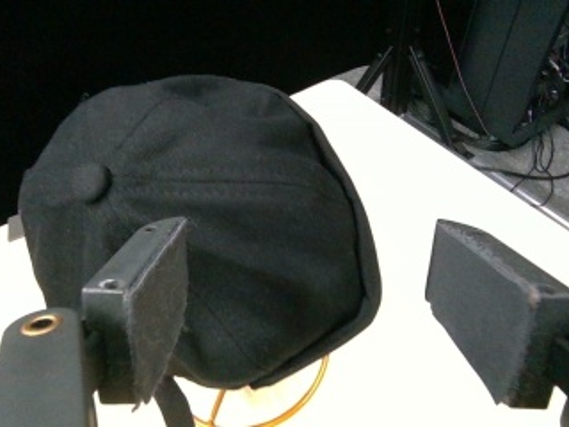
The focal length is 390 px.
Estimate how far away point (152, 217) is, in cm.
14.8
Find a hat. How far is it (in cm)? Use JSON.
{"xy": [200, 148], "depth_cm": 15.6}
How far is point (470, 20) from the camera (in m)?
1.22
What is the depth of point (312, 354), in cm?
18.8
